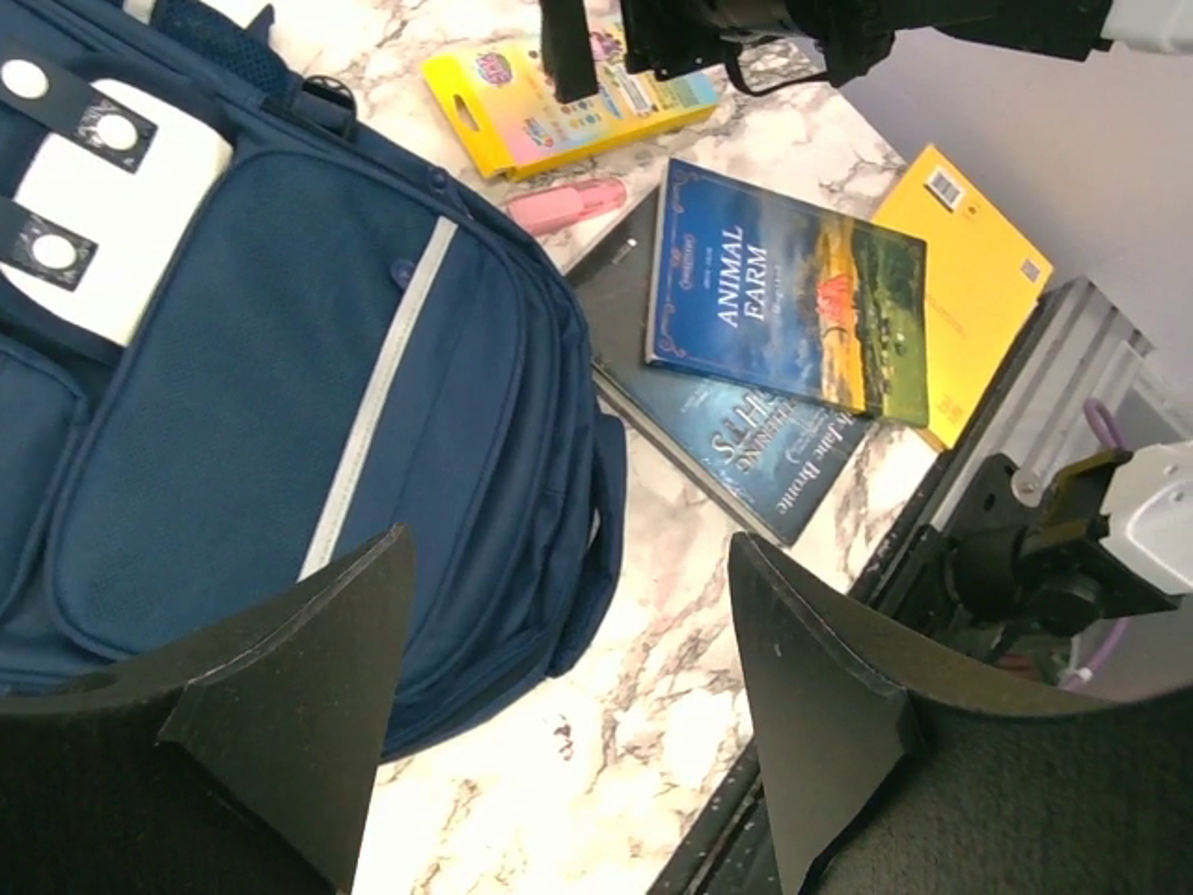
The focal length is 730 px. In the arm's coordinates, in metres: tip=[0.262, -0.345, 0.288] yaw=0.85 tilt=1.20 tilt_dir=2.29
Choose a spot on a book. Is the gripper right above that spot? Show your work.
Book: pixel (780, 293)
Where the gripper would land: (440, 625)
Error right in the picture ≈ 0.211 m
Error up in the picture ≈ 0.223 m
Picture right, in the arm's axes = (cos(yaw), sin(yaw)) = (cos(0.85), sin(0.85)) = (0.660, 0.751)
Picture up, in the arm's axes = (-sin(yaw), cos(yaw)) = (-0.751, 0.660)
Move = error right × picture right + error up × picture up = 0.211 × (0.660, 0.751) + 0.223 × (-0.751, 0.660) = (-0.028, 0.306) m
Goal = tip + move = (0.262, -0.345) + (-0.028, 0.306) = (0.234, -0.039) m
Distance to move = √((-0.028)² + 0.306²) = 0.307 m
Lined up (within 0.02 m)? 0.307 ≥ 0.02, so no
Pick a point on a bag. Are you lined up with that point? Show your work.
Bag: pixel (355, 358)
Where the gripper would land: (440, 625)
Error right in the picture ≈ -0.049 m
Error up in the picture ≈ 0.118 m
Picture right, in the arm's axes = (cos(yaw), sin(yaw)) = (cos(0.85), sin(0.85)) = (0.660, 0.751)
Picture up, in the arm's axes = (-sin(yaw), cos(yaw)) = (-0.751, 0.660)
Move = error right × picture right + error up × picture up = -0.049 × (0.660, 0.751) + 0.118 × (-0.751, 0.660) = (-0.121, 0.041) m
Goal = tip + move = (0.262, -0.345) + (-0.121, 0.041) = (0.141, -0.304) m
Distance to move = √((-0.121)² + 0.041²) = 0.128 m
Lined up (within 0.02 m)? 0.128 ≥ 0.02, so no
